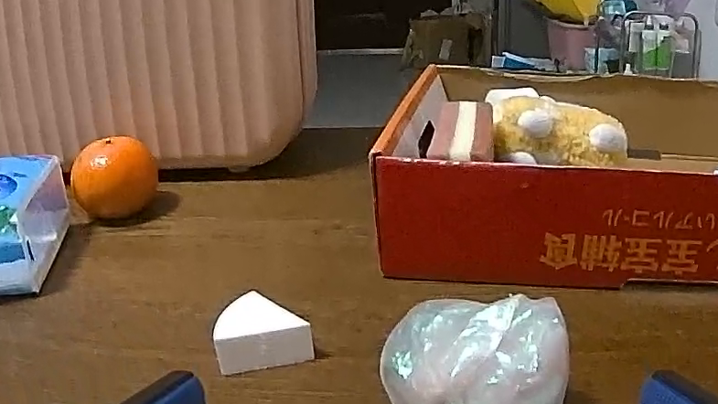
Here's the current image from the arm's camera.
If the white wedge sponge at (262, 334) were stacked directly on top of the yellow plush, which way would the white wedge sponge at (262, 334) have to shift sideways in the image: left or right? right
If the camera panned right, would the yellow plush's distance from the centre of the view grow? no
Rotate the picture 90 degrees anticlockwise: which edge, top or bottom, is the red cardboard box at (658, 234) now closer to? top
